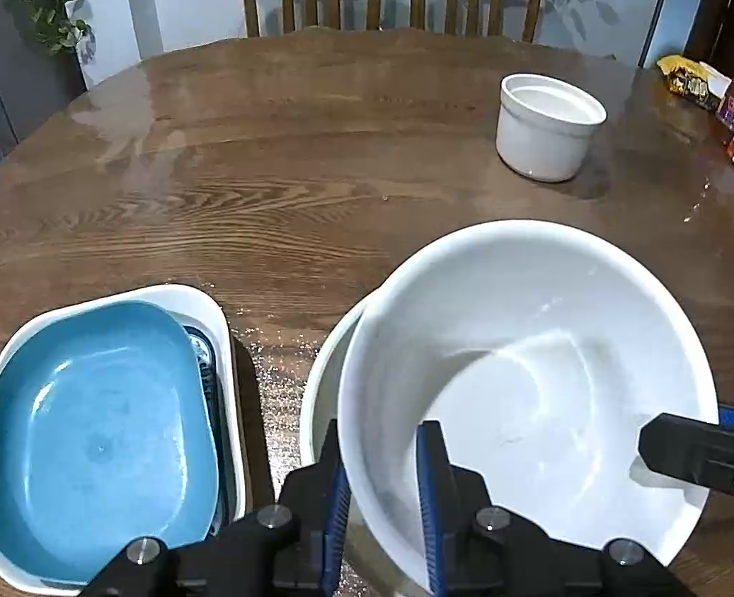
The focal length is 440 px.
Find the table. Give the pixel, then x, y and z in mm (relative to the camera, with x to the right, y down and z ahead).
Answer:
(320,181), at (-34, -84, 305)

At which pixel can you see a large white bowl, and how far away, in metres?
(532, 379), 0.148 metres

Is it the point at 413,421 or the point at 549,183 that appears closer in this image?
the point at 413,421

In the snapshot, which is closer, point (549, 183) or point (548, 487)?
point (548, 487)

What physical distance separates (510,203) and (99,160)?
36.9 cm

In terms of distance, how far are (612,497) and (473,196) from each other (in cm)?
22.8

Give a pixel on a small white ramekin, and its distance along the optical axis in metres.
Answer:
(550, 126), 0.265 metres

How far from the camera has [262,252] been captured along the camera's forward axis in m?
0.259

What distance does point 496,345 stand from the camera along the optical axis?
0.500 ft

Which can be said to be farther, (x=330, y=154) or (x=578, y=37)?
(x=578, y=37)

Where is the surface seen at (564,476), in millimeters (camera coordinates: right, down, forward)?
(68, 61, 130)

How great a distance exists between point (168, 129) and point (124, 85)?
209 mm

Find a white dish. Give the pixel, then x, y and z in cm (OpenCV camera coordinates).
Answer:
(221,323), at (-6.7, 1.1, 19.1)

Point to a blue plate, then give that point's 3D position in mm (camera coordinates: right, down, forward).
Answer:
[97, 436], at (-128, 62, 167)

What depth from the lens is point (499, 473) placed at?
134mm

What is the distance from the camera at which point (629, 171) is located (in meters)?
0.337

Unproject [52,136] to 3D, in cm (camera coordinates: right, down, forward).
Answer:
(-38.7, -20.3, 40.0)

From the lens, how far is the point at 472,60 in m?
0.484

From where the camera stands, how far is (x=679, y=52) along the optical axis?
233.6 centimetres

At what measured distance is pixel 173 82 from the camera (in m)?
0.455

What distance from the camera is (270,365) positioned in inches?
8.23

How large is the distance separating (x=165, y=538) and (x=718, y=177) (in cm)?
57.2
